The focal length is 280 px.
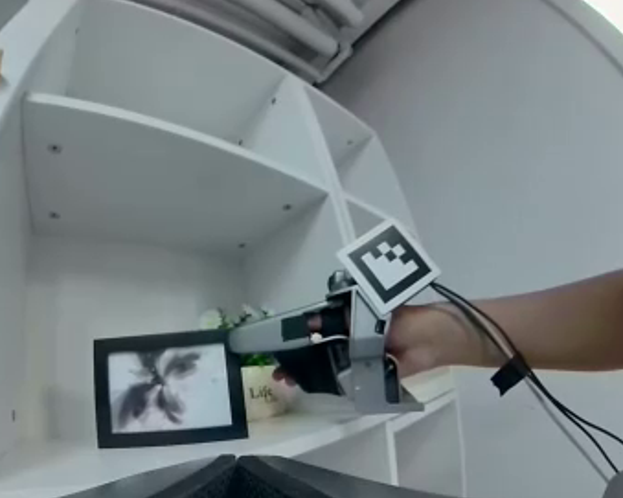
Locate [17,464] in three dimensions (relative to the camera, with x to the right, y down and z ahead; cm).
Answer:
(-21.8, 15.6, 9.1)

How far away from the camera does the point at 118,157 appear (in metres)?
0.259

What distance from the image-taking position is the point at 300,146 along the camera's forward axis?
506 millimetres

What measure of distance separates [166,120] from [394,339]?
613 mm

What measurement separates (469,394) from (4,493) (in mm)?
1015

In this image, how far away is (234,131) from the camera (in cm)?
64.9

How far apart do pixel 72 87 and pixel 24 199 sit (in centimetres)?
33.2

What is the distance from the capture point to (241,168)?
13.41 inches

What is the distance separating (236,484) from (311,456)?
370 millimetres

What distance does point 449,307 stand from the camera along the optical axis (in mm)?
258

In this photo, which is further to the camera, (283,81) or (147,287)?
(283,81)

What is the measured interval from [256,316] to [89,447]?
0.285 m

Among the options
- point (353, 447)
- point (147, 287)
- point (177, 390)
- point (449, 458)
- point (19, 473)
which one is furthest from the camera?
point (449, 458)

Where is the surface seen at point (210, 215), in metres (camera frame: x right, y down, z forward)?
(-0.148, -0.054, 0.406)

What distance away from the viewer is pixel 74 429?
0.218 meters

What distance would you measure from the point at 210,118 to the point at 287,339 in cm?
55.9

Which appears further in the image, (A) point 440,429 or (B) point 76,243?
(A) point 440,429

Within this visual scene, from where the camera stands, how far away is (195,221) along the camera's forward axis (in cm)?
40.7

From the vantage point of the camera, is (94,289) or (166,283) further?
(166,283)

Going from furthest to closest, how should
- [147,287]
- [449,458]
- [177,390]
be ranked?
[449,458] > [147,287] > [177,390]

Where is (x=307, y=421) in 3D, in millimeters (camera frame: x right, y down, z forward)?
(5, 202, 293)

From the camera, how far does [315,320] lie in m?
0.241

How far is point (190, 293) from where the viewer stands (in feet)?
1.460
